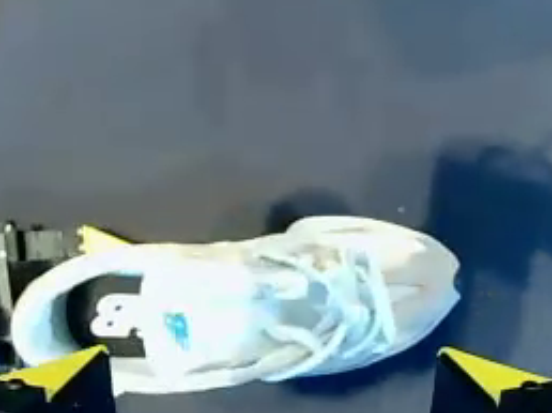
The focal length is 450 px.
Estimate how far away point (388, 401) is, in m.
0.325
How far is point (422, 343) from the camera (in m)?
0.331
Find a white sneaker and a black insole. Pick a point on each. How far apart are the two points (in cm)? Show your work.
White sneaker: pixel (341, 292), depth ~ 24.8 cm
Black insole: pixel (99, 298), depth ~ 28.3 cm
Difference in the image plane ~ 15.7 cm
Depth difference = 28.3 - 24.8 = 3.5 cm
Straight-line distance = sqrt(difference in the image plane**2 + depth difference**2) = sqrt(15.7**2 + 3.5**2) = 16.1 cm
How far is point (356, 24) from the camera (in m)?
0.356
